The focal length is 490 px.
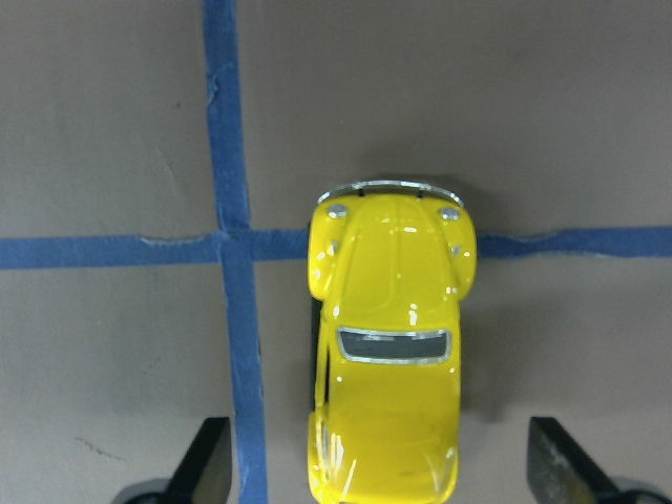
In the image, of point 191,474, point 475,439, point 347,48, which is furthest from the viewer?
point 475,439

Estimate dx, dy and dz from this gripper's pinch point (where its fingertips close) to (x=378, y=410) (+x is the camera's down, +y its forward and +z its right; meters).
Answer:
(-0.017, -0.035, -0.002)

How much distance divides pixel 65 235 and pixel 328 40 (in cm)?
10.4

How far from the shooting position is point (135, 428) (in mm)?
167

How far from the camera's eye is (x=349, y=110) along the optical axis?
0.497ft

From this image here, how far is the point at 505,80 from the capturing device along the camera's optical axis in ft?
0.49

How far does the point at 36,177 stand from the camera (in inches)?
6.06

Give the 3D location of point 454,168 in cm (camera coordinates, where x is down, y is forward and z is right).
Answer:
(-2.7, 15.4, 3.6)

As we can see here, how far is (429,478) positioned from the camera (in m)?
0.13

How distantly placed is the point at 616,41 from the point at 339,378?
0.431 feet

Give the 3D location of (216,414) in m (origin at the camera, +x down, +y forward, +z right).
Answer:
(0.055, 0.167, -0.042)

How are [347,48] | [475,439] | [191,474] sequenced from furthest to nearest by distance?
[475,439] > [347,48] > [191,474]

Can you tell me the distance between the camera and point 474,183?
0.15 metres

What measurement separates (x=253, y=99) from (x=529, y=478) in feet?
0.47

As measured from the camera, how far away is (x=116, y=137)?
0.15 meters

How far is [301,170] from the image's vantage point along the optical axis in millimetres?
154

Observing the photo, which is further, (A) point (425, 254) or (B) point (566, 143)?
(B) point (566, 143)

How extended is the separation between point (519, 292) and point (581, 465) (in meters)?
0.06

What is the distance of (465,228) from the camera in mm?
132

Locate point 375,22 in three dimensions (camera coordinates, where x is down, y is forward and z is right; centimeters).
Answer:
(-7.0, 14.7, 1.1)

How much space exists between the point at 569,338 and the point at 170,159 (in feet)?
0.47

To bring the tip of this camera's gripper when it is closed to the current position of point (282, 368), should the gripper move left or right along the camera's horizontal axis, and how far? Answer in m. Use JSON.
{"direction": "left", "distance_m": 0.031}

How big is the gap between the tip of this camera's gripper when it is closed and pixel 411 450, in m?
0.04

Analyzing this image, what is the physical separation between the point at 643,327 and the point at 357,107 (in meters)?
0.12

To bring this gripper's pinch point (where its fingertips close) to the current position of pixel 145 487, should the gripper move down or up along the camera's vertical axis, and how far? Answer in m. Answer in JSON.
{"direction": "down", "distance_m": 0.025}

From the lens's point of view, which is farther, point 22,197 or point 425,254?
point 22,197

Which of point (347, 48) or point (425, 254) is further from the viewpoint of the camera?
point (347, 48)
